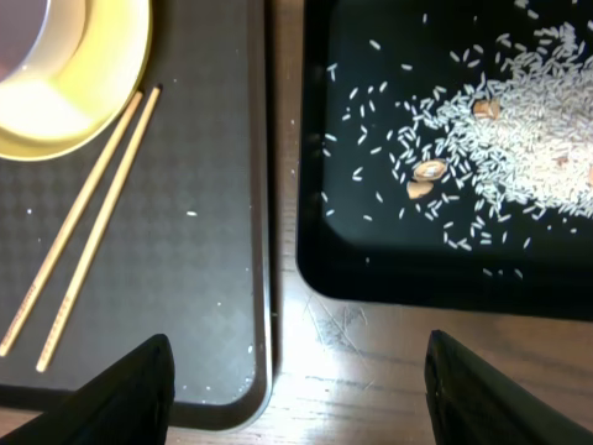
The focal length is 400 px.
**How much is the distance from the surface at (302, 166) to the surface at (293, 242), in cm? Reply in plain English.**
approx 5.4cm

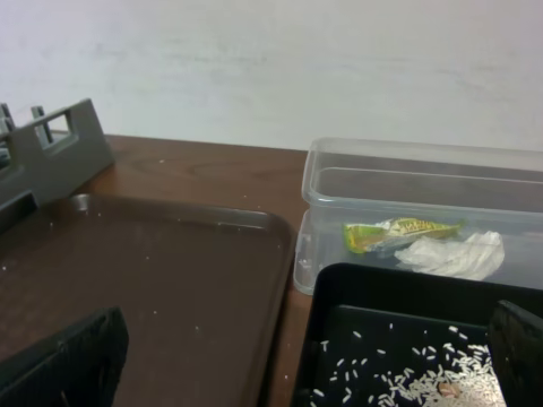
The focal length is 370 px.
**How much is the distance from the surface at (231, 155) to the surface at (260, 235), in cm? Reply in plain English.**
approx 23.1cm

